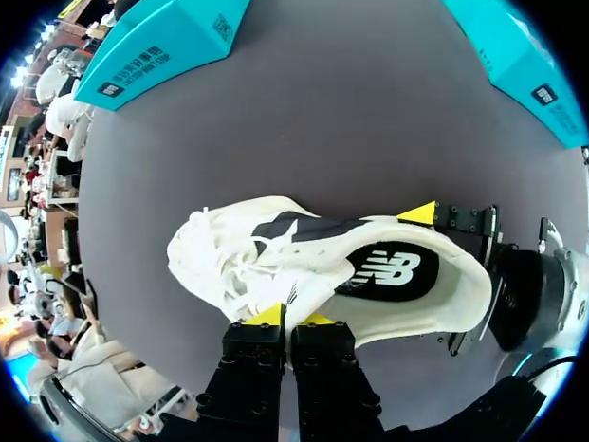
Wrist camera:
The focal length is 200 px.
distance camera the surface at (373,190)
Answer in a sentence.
The surface at (373,190) sits about 18.9 cm away.
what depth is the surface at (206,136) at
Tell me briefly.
Close to 22.6 cm.
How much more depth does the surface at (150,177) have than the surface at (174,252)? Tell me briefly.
by 7.2 cm
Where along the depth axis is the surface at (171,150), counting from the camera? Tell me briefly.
Approximately 24.0 cm.
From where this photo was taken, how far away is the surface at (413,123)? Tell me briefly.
About 17.4 cm from the camera.
